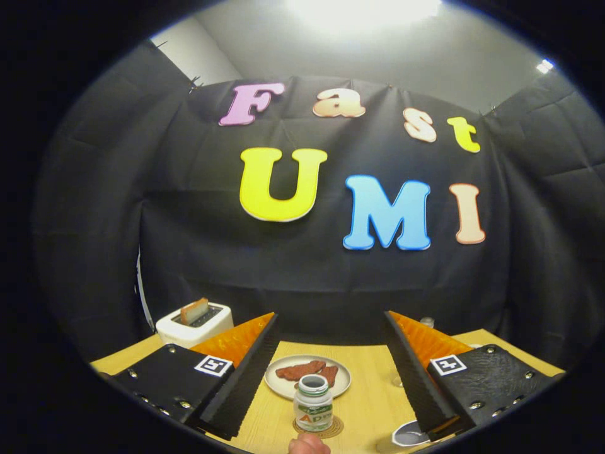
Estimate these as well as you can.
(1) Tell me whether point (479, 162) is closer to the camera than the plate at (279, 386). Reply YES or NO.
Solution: NO
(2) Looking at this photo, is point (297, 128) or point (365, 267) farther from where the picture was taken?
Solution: Looking at point (297, 128) and point (365, 267), the one further back is point (297, 128).
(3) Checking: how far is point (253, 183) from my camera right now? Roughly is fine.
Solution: As far as I can tell, point (253, 183) is 71 cm from the camera.
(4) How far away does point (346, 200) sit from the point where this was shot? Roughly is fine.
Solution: Looking through the camera, point (346, 200) is about 70 cm away.
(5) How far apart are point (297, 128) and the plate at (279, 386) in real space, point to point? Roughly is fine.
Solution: The distance of point (297, 128) from the plate at (279, 386) is about 96 cm.
